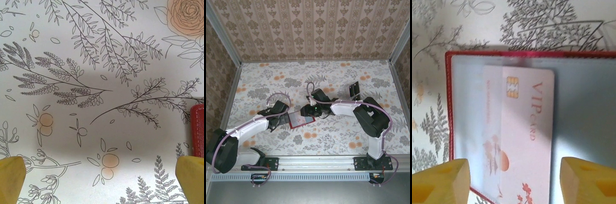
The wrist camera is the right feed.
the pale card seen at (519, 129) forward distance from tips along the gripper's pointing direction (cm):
3.8
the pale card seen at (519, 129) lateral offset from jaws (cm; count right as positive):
0.3
